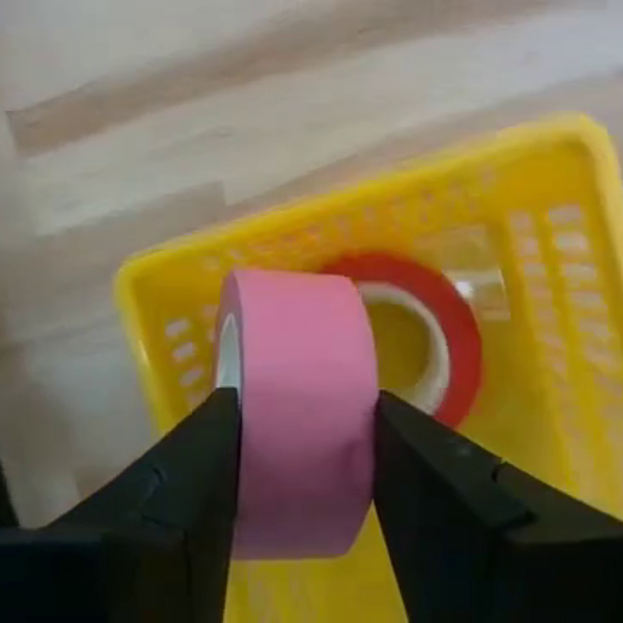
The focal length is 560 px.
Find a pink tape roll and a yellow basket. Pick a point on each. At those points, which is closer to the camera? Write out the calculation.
Pink tape roll: at (295, 345), depth ≈ 10.1 cm
Yellow basket: at (502, 213), depth ≈ 16.2 cm
Comparison: 10.1 < 16.2
Closer: pink tape roll
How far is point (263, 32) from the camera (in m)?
0.181
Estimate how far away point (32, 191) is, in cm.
20.5
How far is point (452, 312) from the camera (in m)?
0.151
